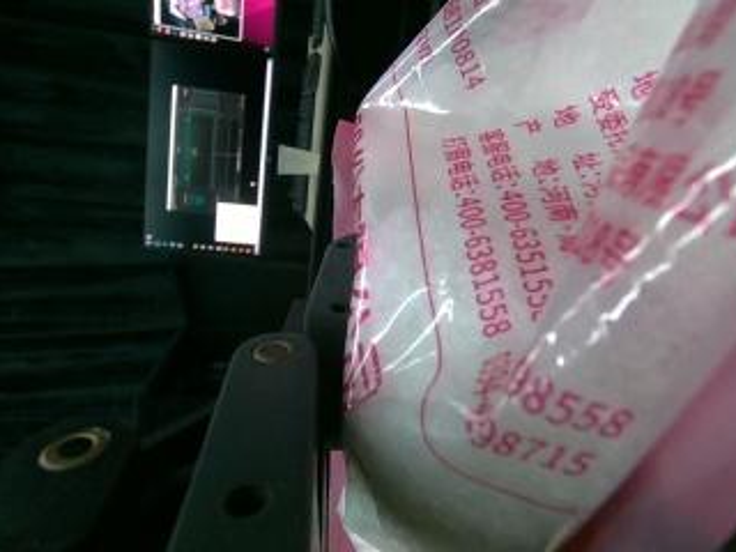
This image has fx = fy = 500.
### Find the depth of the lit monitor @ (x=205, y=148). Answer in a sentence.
In camera coordinates, the lit monitor @ (x=205, y=148) has a depth of 195.4 cm.

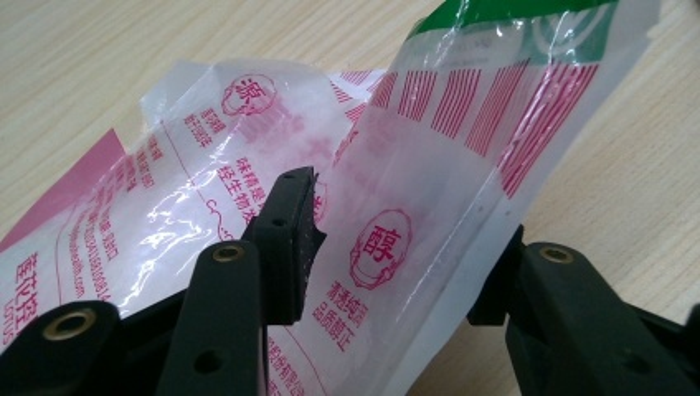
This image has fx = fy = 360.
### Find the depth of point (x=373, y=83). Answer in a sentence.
In camera coordinates, point (x=373, y=83) has a depth of 14.7 cm.

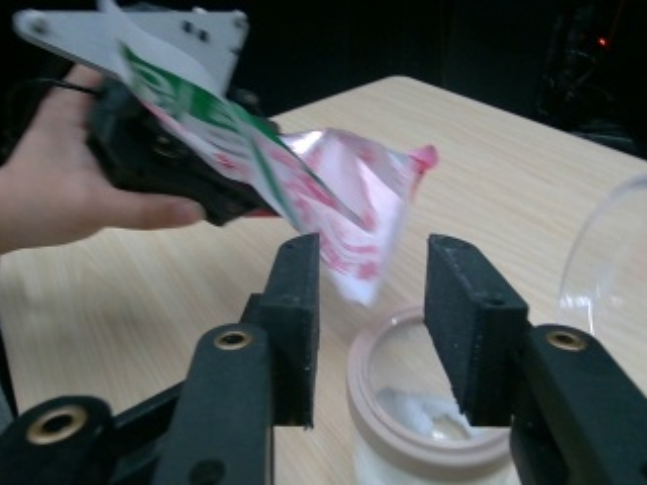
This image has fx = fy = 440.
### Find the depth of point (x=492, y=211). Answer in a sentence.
In camera coordinates, point (x=492, y=211) has a depth of 41.8 cm.

